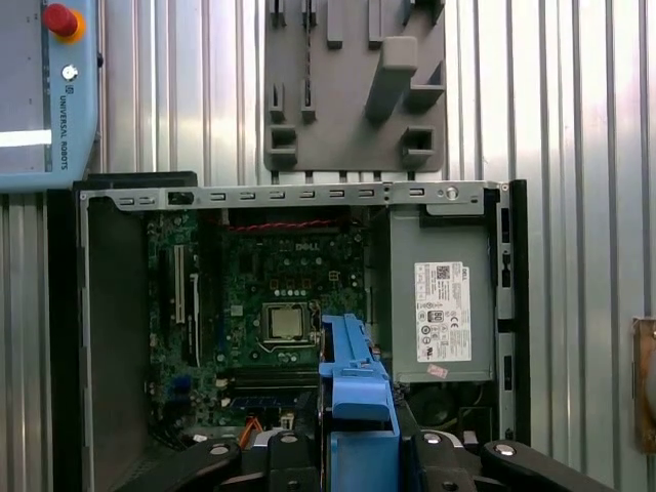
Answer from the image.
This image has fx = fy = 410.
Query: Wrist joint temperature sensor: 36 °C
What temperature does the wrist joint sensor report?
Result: 36 °C
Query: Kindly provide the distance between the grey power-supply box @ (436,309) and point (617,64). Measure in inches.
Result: roughly 15.9in
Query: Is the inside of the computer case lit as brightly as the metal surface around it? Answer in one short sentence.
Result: No, the inside of the case is darker than the surface around it.
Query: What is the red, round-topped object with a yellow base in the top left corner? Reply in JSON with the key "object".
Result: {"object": "emergency stop button"}
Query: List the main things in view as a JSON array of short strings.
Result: ["open computer case", "green motherboard", "power supply with white label", "blue plastic part", "black gripper fingers", "grey fixture with raised blocks", "Universal Robots control panel", "ribbed metal table"]
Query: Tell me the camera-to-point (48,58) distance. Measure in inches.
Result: roughly 17.0in
